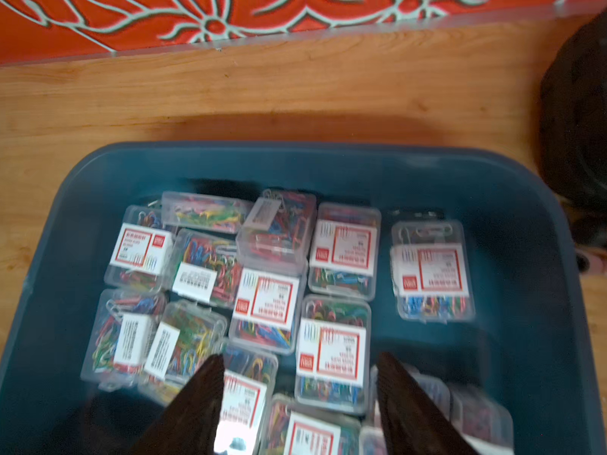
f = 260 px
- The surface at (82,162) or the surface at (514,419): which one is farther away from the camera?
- the surface at (82,162)
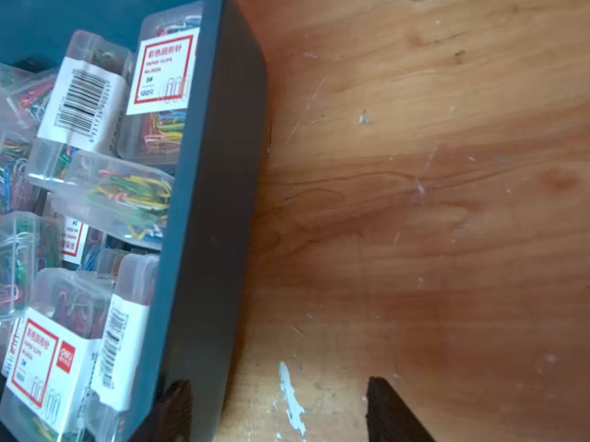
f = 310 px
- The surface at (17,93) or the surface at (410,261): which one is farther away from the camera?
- the surface at (17,93)
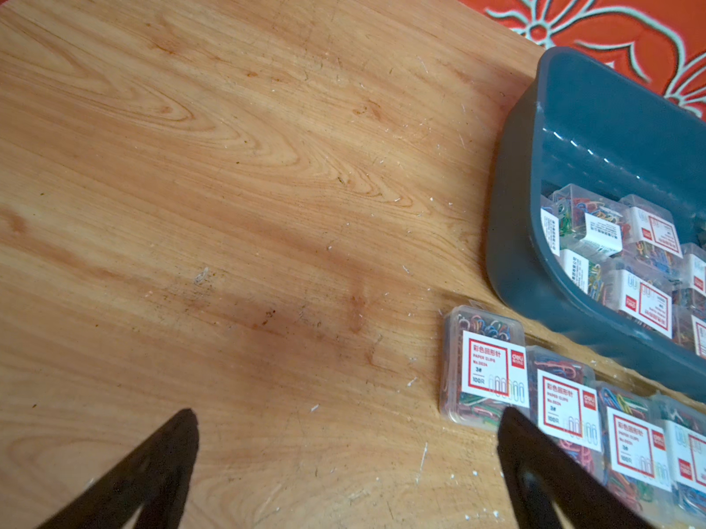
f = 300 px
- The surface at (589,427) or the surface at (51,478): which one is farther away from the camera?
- the surface at (589,427)
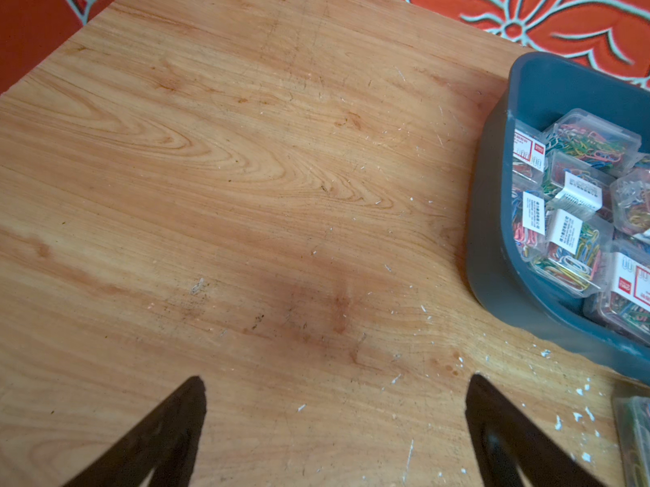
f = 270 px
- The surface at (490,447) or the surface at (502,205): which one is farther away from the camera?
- the surface at (502,205)
